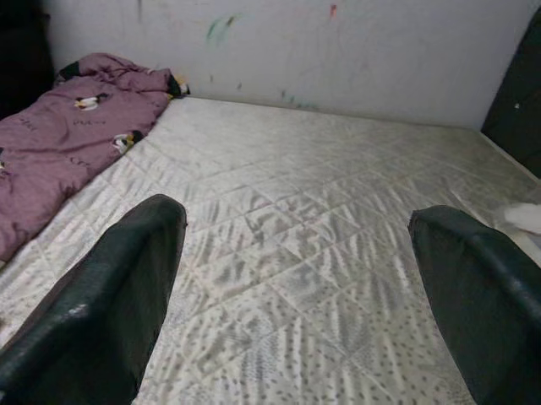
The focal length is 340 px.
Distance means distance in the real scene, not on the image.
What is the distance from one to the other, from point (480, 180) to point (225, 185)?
2.605 feet

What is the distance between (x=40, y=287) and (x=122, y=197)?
282 mm

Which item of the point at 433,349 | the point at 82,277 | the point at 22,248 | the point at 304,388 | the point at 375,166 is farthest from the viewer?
the point at 375,166

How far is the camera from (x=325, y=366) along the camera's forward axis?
50.4 centimetres

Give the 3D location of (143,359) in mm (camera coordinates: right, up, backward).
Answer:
(-28, -35, -76)

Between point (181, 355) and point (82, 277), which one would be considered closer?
point (82, 277)

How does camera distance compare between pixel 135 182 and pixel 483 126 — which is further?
pixel 483 126

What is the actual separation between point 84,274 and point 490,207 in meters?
1.09

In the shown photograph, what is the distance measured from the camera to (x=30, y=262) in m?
0.63

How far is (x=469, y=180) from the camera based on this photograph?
3.500 ft

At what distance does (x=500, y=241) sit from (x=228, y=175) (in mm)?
891

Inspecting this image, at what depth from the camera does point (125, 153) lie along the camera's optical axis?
0.99 m

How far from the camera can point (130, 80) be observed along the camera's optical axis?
1356 millimetres

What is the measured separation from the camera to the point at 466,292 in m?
0.08

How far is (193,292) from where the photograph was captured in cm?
59.7

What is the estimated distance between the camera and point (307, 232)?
0.77 metres

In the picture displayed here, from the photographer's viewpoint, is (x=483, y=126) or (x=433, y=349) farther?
(x=483, y=126)

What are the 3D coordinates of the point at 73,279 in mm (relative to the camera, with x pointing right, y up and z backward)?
(-34, -14, -60)

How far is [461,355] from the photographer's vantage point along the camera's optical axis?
0.258ft

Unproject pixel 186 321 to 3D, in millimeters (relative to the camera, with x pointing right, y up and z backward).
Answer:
(-133, -196, -547)

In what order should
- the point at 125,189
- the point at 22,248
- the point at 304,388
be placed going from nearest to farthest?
the point at 304,388 → the point at 22,248 → the point at 125,189

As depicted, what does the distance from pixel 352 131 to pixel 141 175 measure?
79.7cm

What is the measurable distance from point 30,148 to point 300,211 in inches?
28.05
